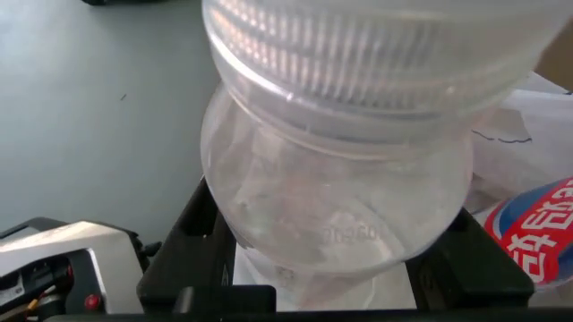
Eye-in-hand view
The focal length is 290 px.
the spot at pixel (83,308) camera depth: 2.2ft
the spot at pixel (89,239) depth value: 2.4ft
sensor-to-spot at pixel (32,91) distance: 3.9ft
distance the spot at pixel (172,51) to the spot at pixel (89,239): 2.8ft
